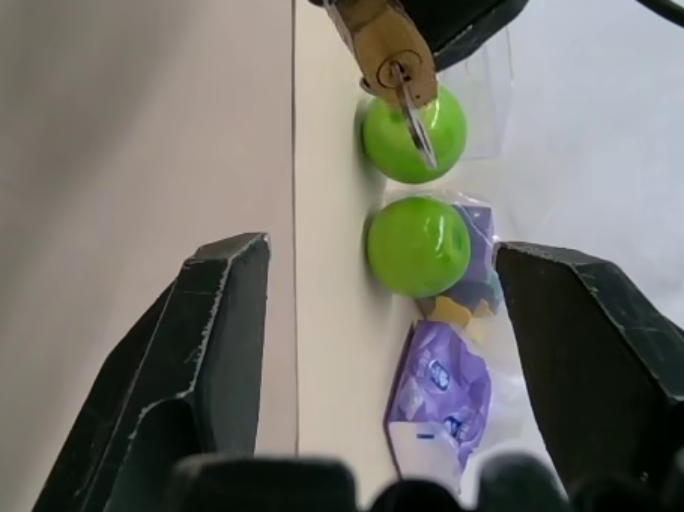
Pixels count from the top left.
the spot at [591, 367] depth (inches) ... 2.9
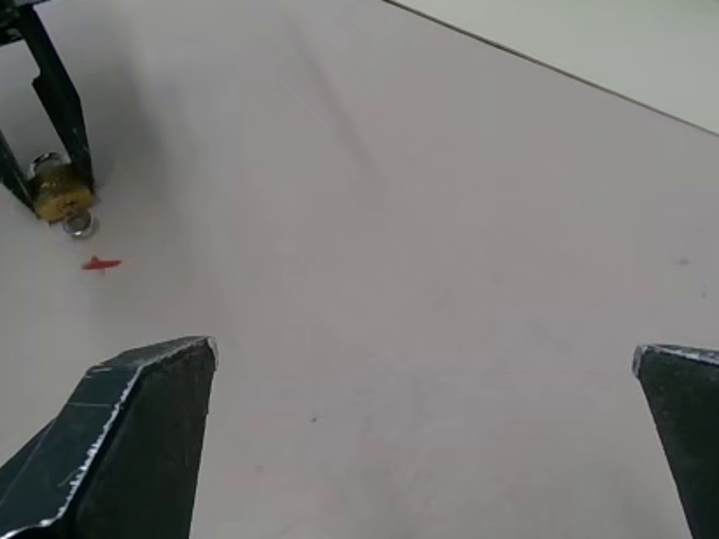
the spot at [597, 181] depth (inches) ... 10.6
